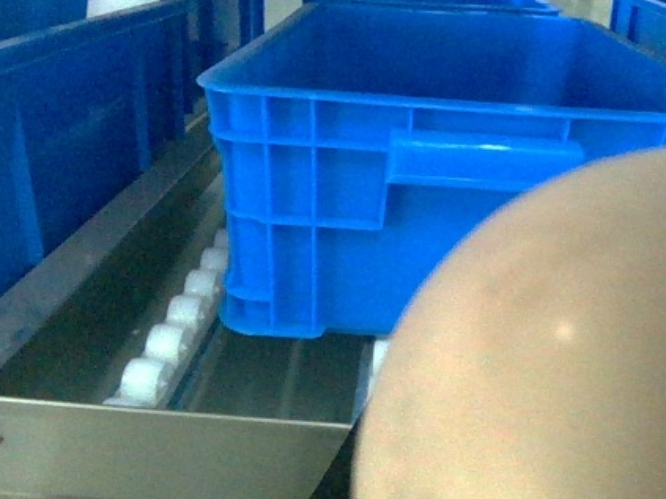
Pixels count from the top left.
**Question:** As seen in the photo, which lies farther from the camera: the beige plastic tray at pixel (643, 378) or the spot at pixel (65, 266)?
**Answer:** The spot at pixel (65, 266).

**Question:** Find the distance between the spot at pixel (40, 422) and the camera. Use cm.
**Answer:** Its depth is about 35.1 cm.

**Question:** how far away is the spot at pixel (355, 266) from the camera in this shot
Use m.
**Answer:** I'd say 0.374 m.

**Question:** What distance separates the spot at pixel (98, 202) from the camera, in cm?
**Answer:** Estimated at 56.3 cm.

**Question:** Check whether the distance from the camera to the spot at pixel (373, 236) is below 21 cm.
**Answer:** No

